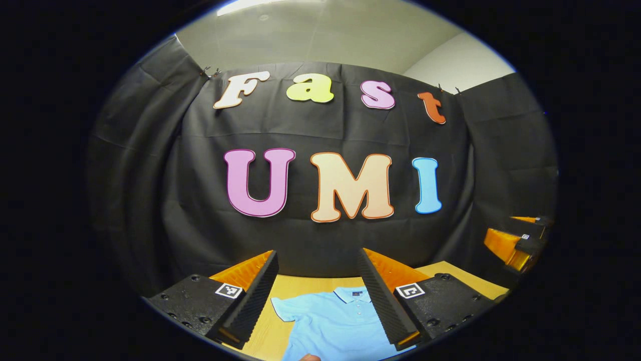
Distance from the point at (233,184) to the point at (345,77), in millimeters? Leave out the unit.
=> 859
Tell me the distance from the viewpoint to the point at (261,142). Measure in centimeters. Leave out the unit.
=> 61.1
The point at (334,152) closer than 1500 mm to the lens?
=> yes
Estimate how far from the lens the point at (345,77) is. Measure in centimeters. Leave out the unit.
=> 71.9
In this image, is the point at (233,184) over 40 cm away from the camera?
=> yes
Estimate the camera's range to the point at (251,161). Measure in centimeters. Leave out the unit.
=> 59.1
